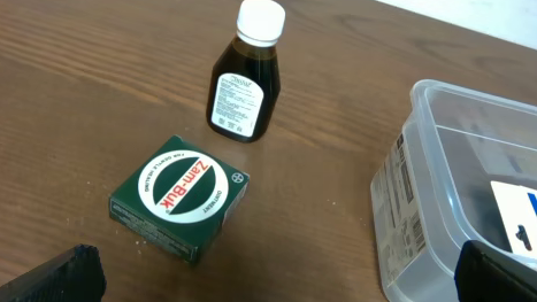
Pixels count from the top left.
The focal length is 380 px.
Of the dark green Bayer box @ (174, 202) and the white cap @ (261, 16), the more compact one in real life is the white cap.
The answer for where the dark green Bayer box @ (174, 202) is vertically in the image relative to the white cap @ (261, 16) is down.
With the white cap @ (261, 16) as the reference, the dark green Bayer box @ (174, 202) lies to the left in the picture.
